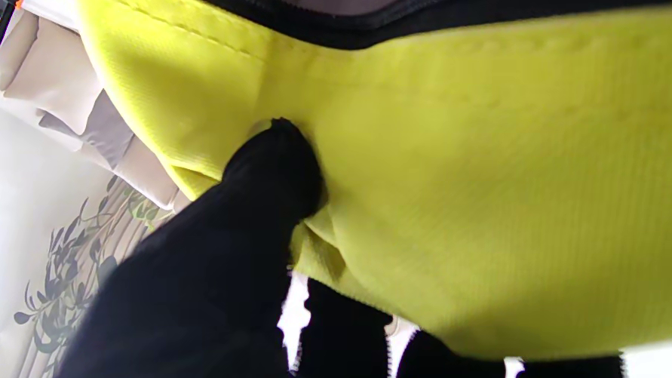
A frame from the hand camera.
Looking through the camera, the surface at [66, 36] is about 85.5 centimeters away.
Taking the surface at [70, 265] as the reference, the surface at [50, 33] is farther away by 14.2 centimeters.
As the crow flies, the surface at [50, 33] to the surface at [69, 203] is 38.5 centimeters.
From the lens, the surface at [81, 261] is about 71.5 centimeters away.
